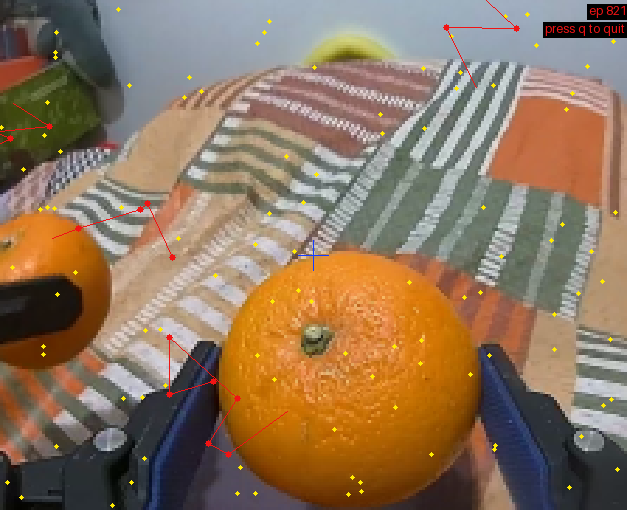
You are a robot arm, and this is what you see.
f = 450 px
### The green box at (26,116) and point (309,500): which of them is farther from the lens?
The green box at (26,116).

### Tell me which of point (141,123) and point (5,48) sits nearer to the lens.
Point (5,48).

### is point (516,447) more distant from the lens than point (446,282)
No.

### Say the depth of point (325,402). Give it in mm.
86 millimetres.

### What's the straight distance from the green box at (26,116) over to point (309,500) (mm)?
1504 millimetres.

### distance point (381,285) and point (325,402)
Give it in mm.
30 millimetres.

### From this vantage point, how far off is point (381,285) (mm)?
100 millimetres.

